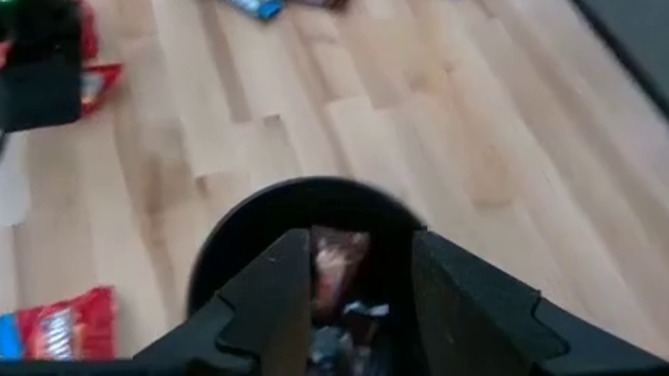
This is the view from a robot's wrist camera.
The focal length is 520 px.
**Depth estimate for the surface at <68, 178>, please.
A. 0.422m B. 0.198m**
A.

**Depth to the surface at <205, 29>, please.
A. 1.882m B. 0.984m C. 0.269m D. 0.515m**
D.

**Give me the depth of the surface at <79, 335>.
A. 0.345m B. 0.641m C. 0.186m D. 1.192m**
A.

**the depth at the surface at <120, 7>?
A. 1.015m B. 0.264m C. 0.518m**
C.

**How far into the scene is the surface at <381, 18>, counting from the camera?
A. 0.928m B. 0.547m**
B.

